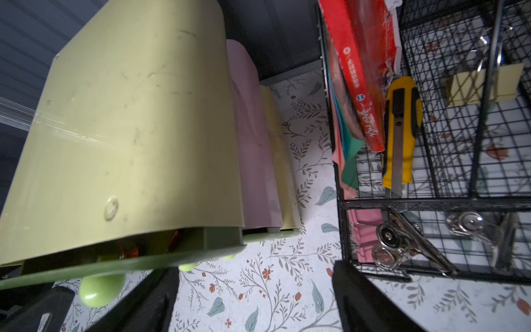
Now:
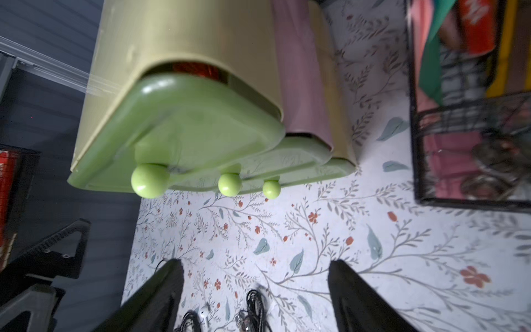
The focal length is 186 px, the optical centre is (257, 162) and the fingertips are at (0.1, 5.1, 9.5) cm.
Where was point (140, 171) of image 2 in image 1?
[94, 280]
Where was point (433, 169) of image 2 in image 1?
[354, 235]
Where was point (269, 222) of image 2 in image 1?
[224, 279]
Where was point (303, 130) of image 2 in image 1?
[260, 226]
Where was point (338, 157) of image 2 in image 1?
[287, 229]
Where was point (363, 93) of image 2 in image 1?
[305, 163]
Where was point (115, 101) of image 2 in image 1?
[87, 240]
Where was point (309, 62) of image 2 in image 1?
[264, 156]
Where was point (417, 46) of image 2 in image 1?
[338, 155]
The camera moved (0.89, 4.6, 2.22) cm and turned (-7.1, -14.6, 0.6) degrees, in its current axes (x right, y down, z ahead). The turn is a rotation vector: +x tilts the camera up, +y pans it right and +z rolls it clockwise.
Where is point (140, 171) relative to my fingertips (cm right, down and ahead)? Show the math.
Same point in image 1: (94, 280)
Lens distortion: small, but non-square pixels can throw off triangulation
Depth ≈ 12.0 cm
Right of the camera = (x - centre x) × depth / focal length = (140 - 257) × 12.0 / 186 = -7.5 cm
Down from the camera = (y - centre y) × depth / focal length = (171 - 162) × 12.0 / 186 = 0.6 cm
Offset = (right, down, depth) - fingertips = (-7.5, 0.6, 12.0) - (0.1, 5.1, 9.5) = (-7.6, -4.5, 2.5) cm
Would closing now pinch that exact spot? no
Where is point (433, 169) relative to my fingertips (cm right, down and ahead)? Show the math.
Same point in image 1: (354, 235)
Lens distortion: small, but non-square pixels can throw off triangulation
Depth ≈ 15.6 cm
Right of the camera = (x - centre x) × depth / focal length = (433 - 257) × 15.6 / 186 = 14.8 cm
Down from the camera = (y - centre y) × depth / focal length = (169 - 162) × 15.6 / 186 = 0.6 cm
Offset = (right, down, depth) - fingertips = (14.8, 0.6, 15.6) - (0.1, 5.1, 9.5) = (14.7, -4.5, 6.1) cm
Would closing now pinch that exact spot? no
